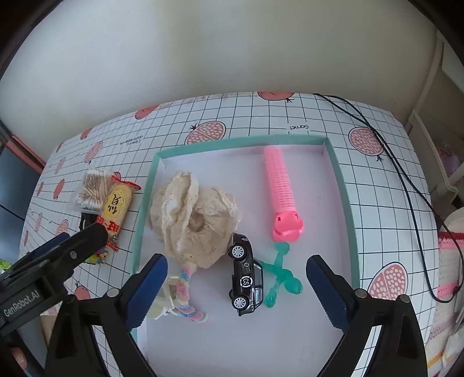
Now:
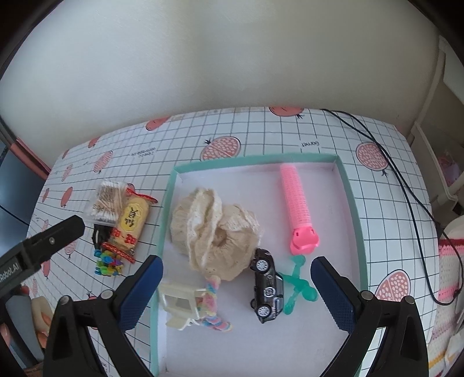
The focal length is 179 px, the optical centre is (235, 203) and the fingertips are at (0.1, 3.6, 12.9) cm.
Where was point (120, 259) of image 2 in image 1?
[104, 247]
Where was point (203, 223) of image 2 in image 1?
[180, 206]
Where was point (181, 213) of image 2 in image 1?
[161, 198]
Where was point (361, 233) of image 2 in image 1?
[352, 221]
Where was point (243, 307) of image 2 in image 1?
[220, 297]
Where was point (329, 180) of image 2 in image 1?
[317, 163]
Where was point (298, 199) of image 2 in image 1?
[281, 181]
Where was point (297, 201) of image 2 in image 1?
[280, 183]
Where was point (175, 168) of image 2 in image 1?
[158, 153]
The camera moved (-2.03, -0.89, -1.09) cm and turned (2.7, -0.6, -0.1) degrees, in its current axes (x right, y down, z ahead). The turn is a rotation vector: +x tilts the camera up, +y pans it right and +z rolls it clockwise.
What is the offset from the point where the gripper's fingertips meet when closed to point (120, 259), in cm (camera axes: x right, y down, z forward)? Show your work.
Same point in image 1: (104, 247)
Lens distortion: too large to triangulate
Depth by eye ≈ 22.1 cm
Right of the camera ≈ -17.4 cm
Down from the camera ≈ 8.5 cm
From the fingertips = (right, down, depth) − fingertips = (-17.4, 8.5, 22.1) − (0.1, 3.6, 12.9) = (-17.5, 4.9, 9.2) cm
If I closed now, would that point be between the fingertips? no
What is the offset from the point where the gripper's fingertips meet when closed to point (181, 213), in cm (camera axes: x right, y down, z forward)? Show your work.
Same point in image 1: (161, 198)
Lens distortion: too large to triangulate
Depth by eye ≈ 21.2 cm
Right of the camera ≈ -6.6 cm
Down from the camera ≈ 1.2 cm
From the fingertips = (right, down, depth) − fingertips = (-6.6, 1.2, 21.2) − (0.1, 3.6, 12.9) = (-6.7, -2.4, 8.3) cm
If I closed now, would that point be between the fingertips? no
